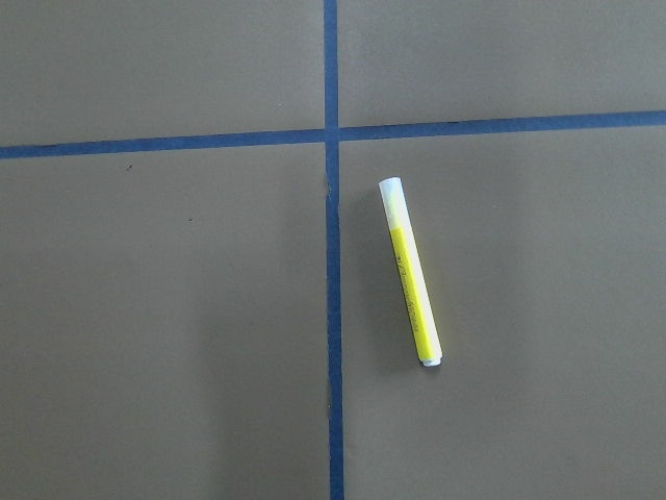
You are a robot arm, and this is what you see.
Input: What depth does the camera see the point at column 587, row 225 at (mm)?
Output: 336 mm.
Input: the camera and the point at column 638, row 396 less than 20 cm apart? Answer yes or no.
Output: No.
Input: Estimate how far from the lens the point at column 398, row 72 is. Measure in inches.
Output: 14.1 in.
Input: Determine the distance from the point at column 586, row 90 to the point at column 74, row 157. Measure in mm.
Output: 391 mm.
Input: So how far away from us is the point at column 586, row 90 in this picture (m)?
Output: 0.342 m.
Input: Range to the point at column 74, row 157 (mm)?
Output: 383 mm.
